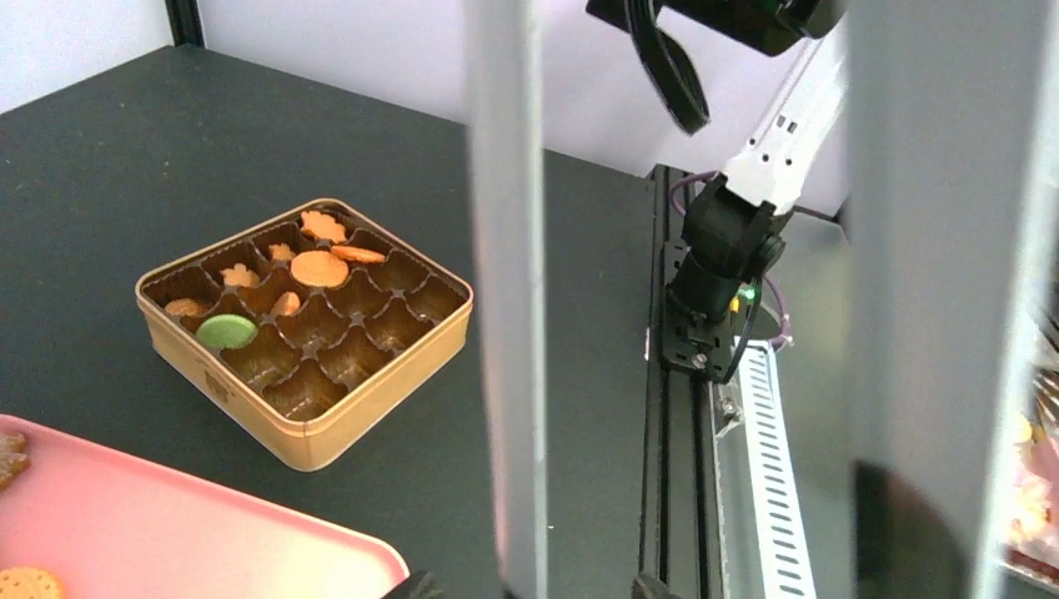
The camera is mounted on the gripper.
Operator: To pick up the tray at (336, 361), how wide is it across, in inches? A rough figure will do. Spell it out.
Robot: Eight inches.
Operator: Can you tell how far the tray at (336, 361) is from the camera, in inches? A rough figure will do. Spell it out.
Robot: Fifteen inches.
